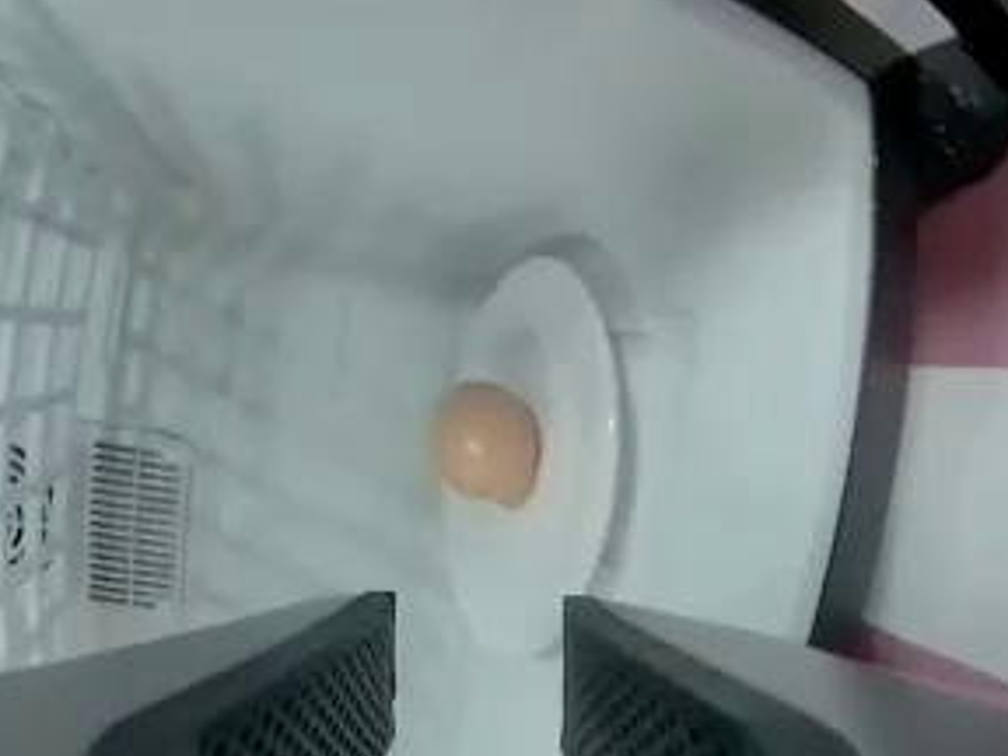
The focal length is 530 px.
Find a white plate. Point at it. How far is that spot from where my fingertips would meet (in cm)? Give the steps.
Where the fingertips would meet: pixel (436, 610), depth ≈ 10.7 cm
White plate: pixel (533, 337), depth ≈ 21.1 cm
Ahead = object depth - fingertip depth = 21.1 - 10.7 = 10.4 cm
Right of the fingertips ≈ 3.3 cm
Down from the fingertips ≈ -6.2 cm
Distance = sqrt(ahead^2 + right^2 + down^2) = sqrt(10.4^2 + 3.3^2 + (-6.2)^2) = 12.5 cm
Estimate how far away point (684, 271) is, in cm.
14.2
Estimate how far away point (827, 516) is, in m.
0.096
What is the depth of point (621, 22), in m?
0.090
